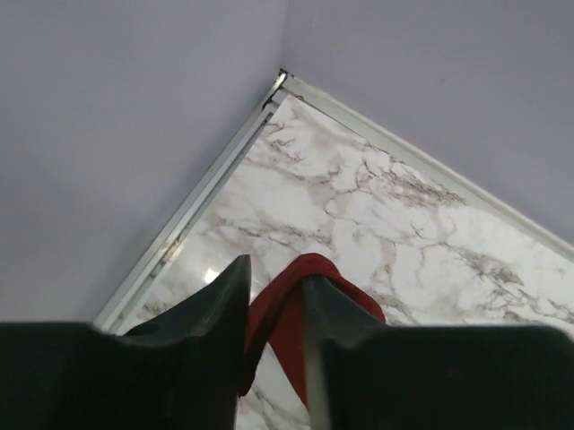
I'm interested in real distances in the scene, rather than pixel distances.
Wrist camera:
For the log: distance between the point at (393, 96) and the point at (527, 167)? Somewhere around 196 millimetres.
Which is further into the scene, the point at (5, 321) or the point at (527, 167)? It's the point at (527, 167).
Depth reading at the point at (393, 96)? Roughly 473 millimetres.
Tell me the distance between the camera and the point at (215, 370). Estimated at 79 millimetres.
I'm wondering how far the point at (215, 370) is from the point at (6, 150). It's about 195 millimetres.
Can you tell if the point at (504, 264) is more than 600 millimetres away from the camera? No.
Tell me the distance between the camera and the point at (310, 227). Somewhere near 480 millimetres.
